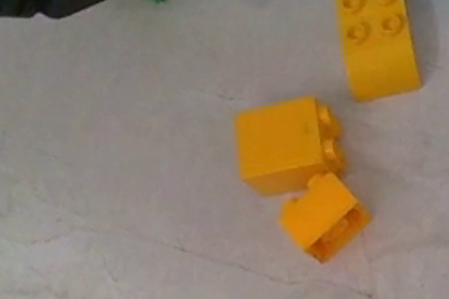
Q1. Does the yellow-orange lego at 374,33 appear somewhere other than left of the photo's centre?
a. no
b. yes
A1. b

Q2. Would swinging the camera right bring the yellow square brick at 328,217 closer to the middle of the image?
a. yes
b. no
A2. a

